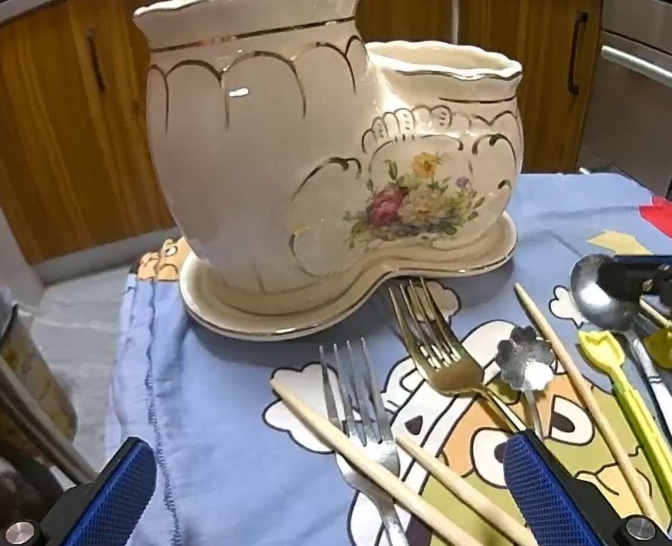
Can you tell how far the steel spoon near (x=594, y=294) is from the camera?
21.7cm
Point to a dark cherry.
not in the image
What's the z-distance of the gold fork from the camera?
19.8cm
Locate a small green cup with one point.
no small green cup in this image
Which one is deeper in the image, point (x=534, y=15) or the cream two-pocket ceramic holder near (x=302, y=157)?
point (x=534, y=15)
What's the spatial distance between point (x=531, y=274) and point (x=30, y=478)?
64.2cm
